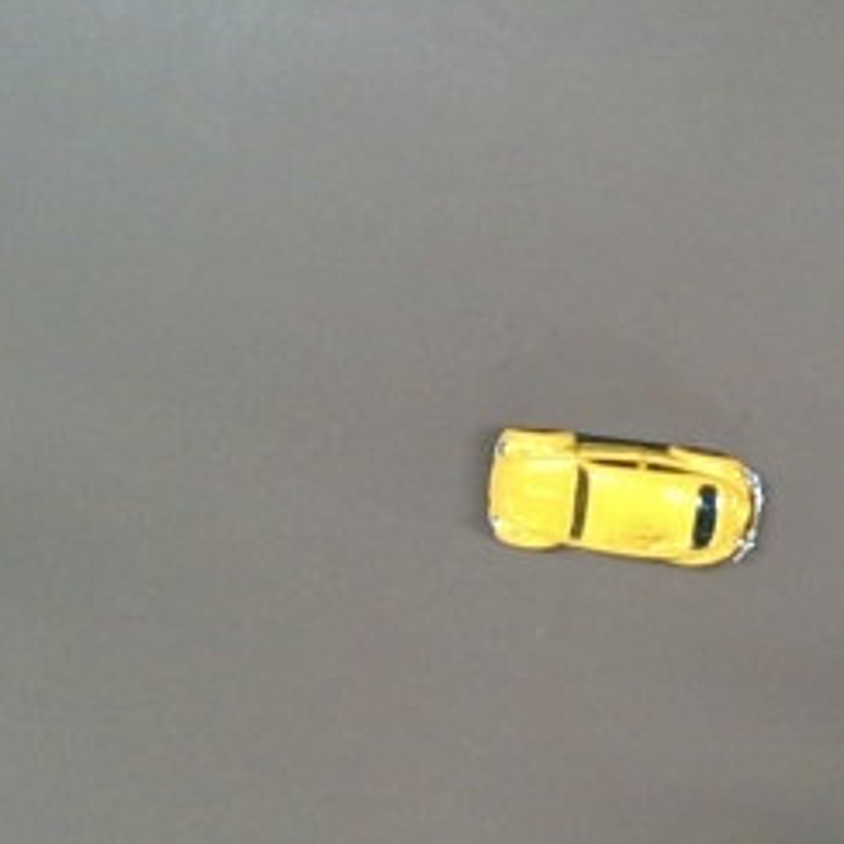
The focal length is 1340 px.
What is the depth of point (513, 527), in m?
0.537
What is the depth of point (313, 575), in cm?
56.9
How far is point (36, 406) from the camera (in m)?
0.558
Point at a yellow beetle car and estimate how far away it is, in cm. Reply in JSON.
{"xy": [665, 503], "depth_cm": 52.0}
